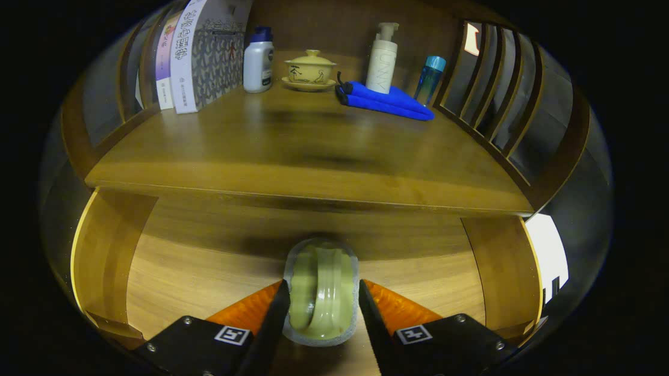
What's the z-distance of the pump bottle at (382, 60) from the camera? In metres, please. I'd say 0.250 metres.
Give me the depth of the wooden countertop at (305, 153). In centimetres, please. Approximately 13.9 centimetres.
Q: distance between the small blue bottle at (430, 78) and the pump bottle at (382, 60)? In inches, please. It's about 3.6 inches.
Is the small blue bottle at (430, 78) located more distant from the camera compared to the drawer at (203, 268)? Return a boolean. True
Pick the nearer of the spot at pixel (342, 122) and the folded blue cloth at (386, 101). The spot at pixel (342, 122), by the look of it.
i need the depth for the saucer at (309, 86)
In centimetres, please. It's 25.5 centimetres away.
